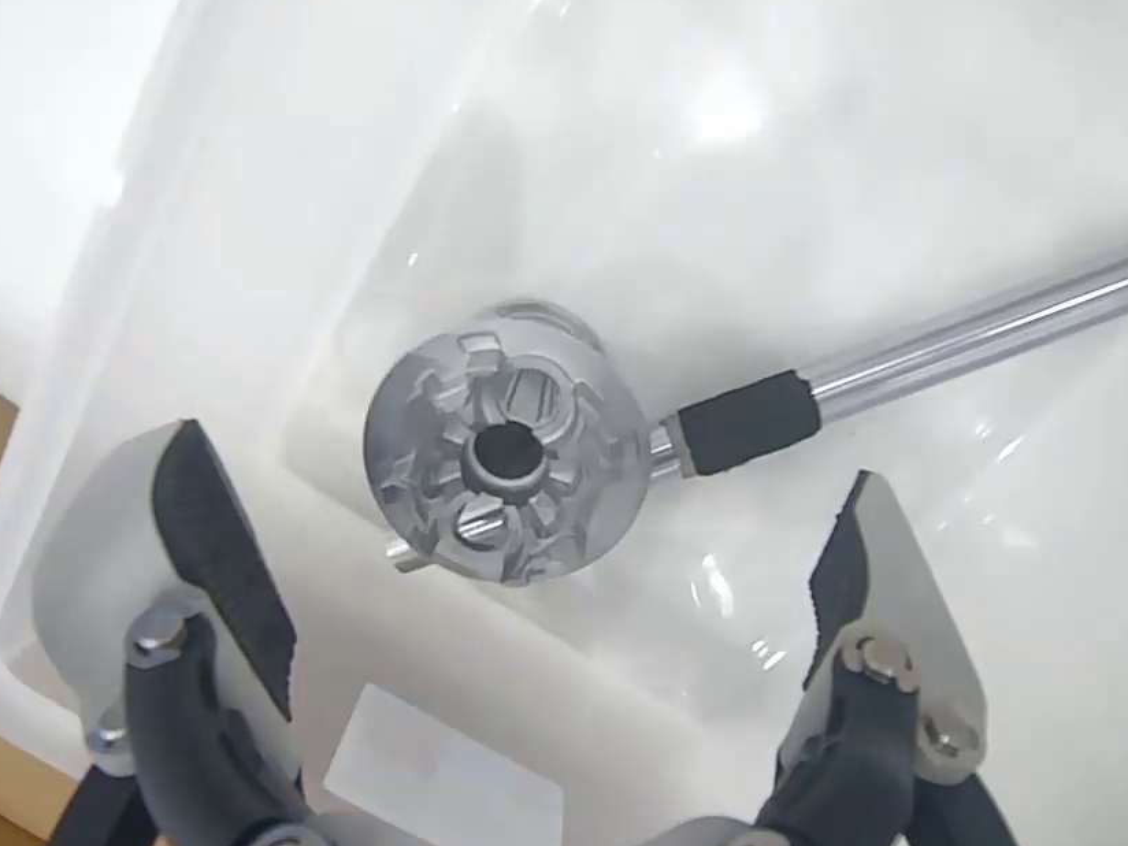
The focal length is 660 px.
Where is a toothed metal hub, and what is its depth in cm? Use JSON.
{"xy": [508, 456], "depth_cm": 13.1}
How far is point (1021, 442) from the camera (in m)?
0.175
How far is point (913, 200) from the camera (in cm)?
15.6
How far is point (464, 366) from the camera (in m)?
0.125
